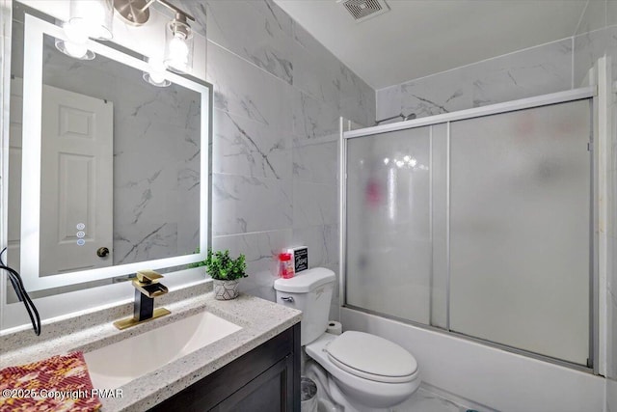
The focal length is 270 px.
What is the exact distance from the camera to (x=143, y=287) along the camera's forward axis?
0.87 m

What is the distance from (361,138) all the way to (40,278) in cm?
193

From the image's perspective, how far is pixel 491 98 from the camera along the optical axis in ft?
7.05

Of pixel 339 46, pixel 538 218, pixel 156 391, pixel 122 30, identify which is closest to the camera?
pixel 156 391

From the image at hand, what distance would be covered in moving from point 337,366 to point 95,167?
53.2 inches

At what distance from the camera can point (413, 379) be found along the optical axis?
1.26 m

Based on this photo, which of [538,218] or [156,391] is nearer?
[156,391]

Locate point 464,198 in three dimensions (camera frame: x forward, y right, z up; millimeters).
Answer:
(1684, 976, 48)

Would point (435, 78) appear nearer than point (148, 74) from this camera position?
No

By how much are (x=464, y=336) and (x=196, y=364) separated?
5.42 feet

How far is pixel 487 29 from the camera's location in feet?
5.82

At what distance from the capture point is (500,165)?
1.57m

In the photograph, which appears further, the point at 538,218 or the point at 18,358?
the point at 538,218

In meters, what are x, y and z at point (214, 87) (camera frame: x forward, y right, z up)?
(1.22, -0.43, 0.54)

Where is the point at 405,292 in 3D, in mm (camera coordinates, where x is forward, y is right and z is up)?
(1899, 685, -614)

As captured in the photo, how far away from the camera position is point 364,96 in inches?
98.7

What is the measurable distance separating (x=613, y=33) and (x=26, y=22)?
2127 millimetres

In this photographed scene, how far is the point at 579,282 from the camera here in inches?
53.9

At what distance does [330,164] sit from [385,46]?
3.09 feet

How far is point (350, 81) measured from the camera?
2.28 m

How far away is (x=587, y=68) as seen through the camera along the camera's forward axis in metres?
1.54

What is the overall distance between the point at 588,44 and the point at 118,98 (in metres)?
2.38

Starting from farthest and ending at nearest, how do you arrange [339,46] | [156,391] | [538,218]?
[339,46], [538,218], [156,391]
